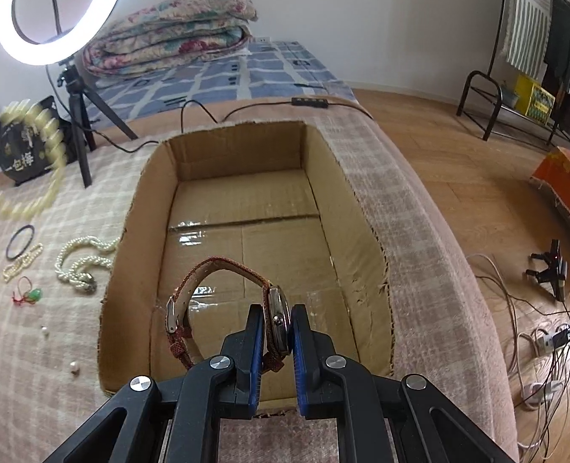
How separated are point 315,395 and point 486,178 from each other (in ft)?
4.11

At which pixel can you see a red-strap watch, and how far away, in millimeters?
[218,264], 114 millimeters

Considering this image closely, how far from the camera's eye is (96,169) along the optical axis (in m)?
0.34

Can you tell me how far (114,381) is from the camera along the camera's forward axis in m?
0.11

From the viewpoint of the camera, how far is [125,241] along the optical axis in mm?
166

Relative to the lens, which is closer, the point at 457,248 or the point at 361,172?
the point at 457,248

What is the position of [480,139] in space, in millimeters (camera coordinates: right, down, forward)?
(1156, -560, 1148)

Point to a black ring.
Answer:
[20,241]

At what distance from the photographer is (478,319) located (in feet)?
0.59

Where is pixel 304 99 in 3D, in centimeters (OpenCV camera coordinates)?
(3.7, -25.0, 44.9)

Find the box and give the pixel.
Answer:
(367,218)

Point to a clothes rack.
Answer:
[537,48]

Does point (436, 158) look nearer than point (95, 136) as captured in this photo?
No

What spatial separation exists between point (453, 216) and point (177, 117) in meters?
0.83

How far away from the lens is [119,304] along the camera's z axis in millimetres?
142

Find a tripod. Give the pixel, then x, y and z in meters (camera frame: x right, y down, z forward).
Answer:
(80, 133), at (-0.316, -0.159, 0.291)

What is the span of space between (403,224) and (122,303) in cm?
25.5

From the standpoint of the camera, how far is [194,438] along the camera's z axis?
0.144 feet

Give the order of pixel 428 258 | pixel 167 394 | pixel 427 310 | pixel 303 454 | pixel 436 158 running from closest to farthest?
pixel 167 394
pixel 303 454
pixel 427 310
pixel 428 258
pixel 436 158

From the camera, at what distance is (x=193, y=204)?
265 mm

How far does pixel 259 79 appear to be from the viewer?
0.63m

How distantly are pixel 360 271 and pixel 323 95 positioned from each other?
1.462ft
